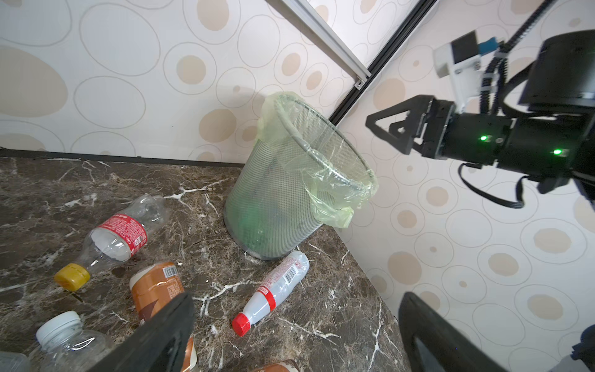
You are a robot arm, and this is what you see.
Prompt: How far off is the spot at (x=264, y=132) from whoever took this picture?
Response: 0.382 m

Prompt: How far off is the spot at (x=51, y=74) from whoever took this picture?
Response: 0.322 m

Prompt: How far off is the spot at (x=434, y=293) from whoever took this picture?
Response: 0.658 m

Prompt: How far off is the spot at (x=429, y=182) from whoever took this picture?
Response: 0.657 m

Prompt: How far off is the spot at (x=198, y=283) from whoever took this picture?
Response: 0.374 m

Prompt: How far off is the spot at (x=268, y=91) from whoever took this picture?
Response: 0.580 m

